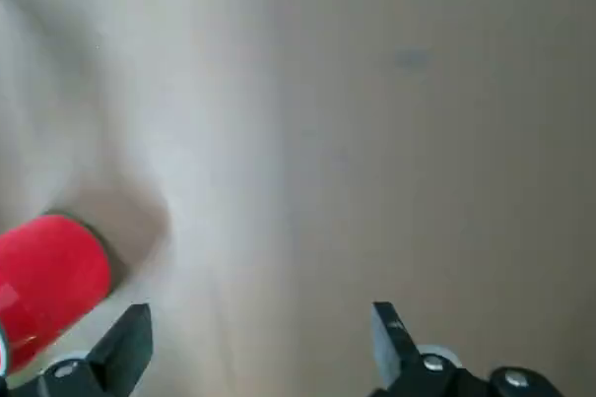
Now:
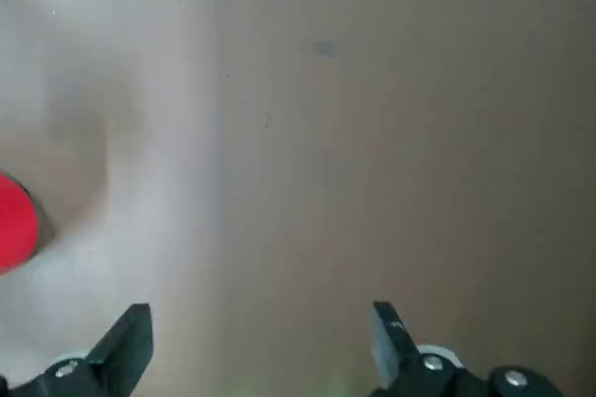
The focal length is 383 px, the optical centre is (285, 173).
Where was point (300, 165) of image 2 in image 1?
[382, 199]
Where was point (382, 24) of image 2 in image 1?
[488, 16]
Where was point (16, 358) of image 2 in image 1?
hidden
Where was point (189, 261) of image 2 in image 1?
[261, 300]
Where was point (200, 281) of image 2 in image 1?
[274, 319]
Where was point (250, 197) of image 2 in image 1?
[324, 235]
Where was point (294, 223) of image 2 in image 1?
[375, 263]
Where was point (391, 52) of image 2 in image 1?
[500, 54]
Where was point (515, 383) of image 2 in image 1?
on the gripper
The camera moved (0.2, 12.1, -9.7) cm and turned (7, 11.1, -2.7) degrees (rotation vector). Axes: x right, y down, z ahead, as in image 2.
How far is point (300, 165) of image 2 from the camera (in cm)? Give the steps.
In image 1: (382, 199)
Lens distortion: small
Corrected for the turn = (382, 199) rotated by (-7, -11.1, 2.7) degrees = (304, 248)
Shift in y = 248 - 165 = 83 px
Pixels from centre = 248 - 173 = 75 px
Depth = (focal length × move down - pixels from centre × move ahead) / shift = (383 × 12.1 - 75 × (-9.7)) / 83 = (4634.3 - (-727.5)) / 83 = 5361.8 / 83 = 64.6 cm
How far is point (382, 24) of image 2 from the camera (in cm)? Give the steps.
In image 1: (488, 16)
Lens distortion: small
Corrected for the turn = (488, 16) rotated by (-7, -11.1, 2.7) degrees = (400, 85)
Shift in y = 85 - 24 = 61 px
Pixels from centre = 85 - 173 = -88 px
Depth = (focal length × move down - pixels from centre × move ahead) / shift = (383 × 12.1 - (-88) × (-9.7)) / 61 = (4634.3 - 853.6) / 61 = 3780.7 / 61 = 62.0 cm
